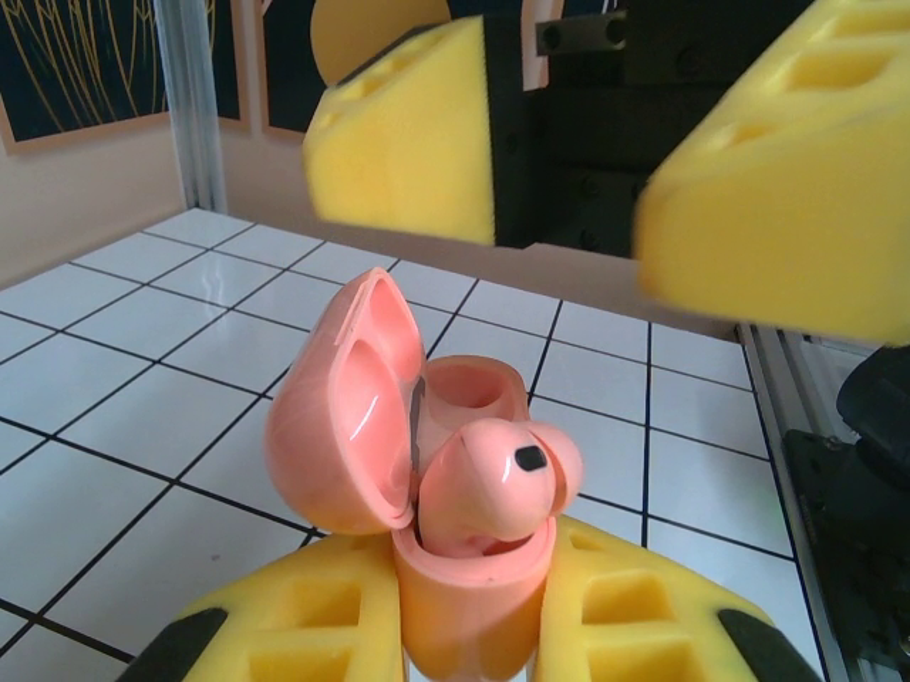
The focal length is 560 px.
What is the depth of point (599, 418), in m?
0.47
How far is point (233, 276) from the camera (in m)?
0.60
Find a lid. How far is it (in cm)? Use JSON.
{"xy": [339, 418], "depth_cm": 6.5}
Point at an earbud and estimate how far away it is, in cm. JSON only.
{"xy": [491, 486], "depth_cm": 6.4}
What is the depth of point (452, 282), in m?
0.65
